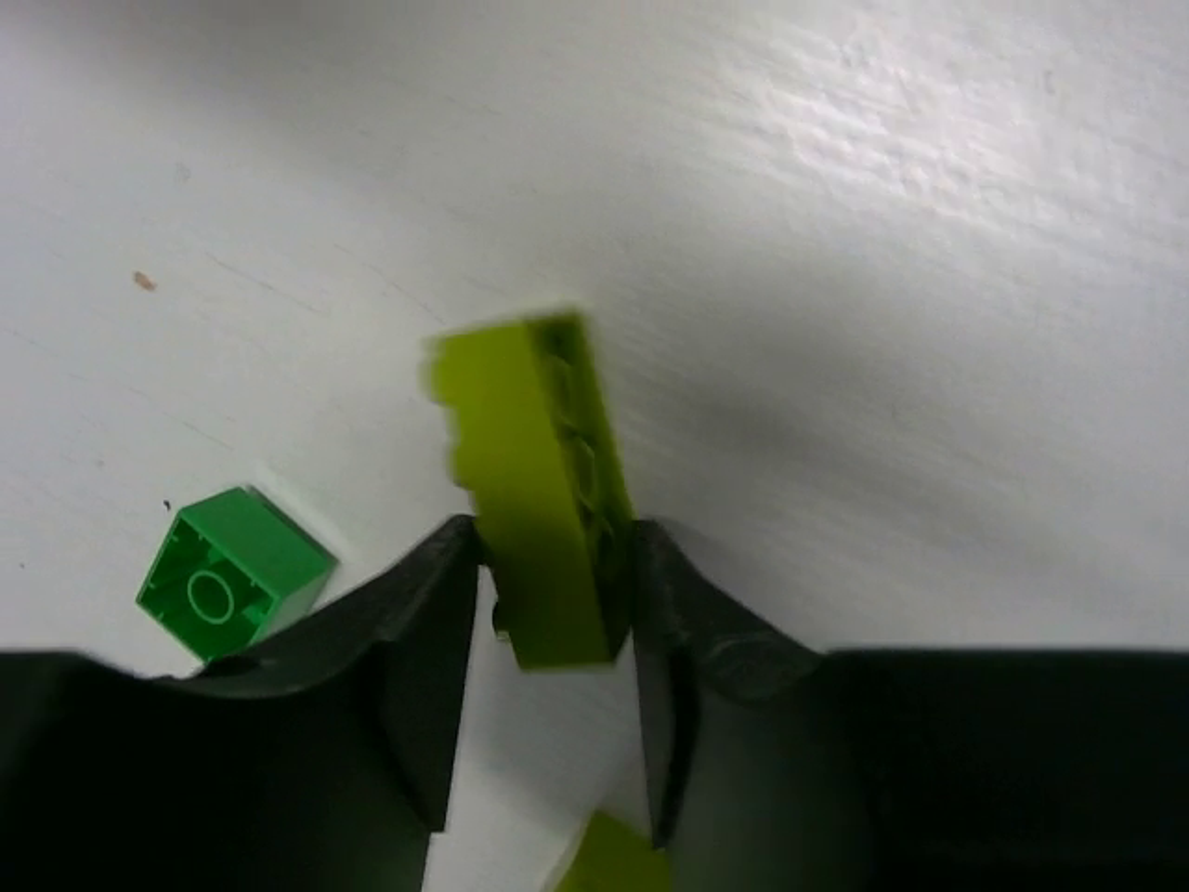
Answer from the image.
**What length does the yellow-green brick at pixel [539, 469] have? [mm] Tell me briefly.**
63 mm.

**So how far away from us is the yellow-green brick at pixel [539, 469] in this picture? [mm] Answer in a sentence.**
That's 127 mm.

